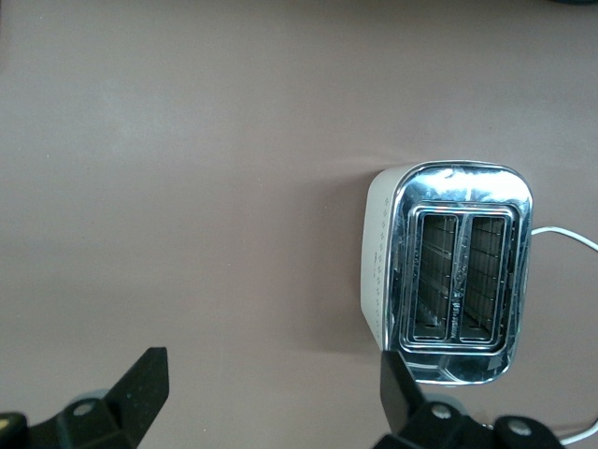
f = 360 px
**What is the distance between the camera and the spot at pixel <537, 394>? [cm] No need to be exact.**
~59 cm

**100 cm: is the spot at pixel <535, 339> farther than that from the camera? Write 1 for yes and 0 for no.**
0

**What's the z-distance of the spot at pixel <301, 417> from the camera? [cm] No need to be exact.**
~59 cm

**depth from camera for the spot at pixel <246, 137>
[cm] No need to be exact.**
~54 cm

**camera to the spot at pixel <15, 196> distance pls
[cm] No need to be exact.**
~55 cm

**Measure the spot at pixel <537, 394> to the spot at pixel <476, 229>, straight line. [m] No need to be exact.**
~0.36 m

